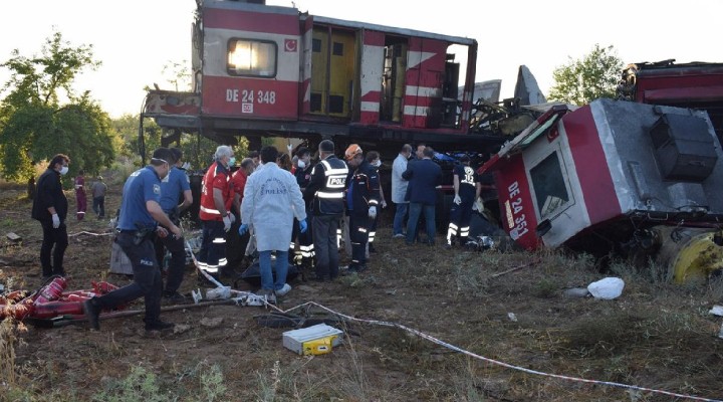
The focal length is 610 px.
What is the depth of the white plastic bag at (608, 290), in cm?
649.2
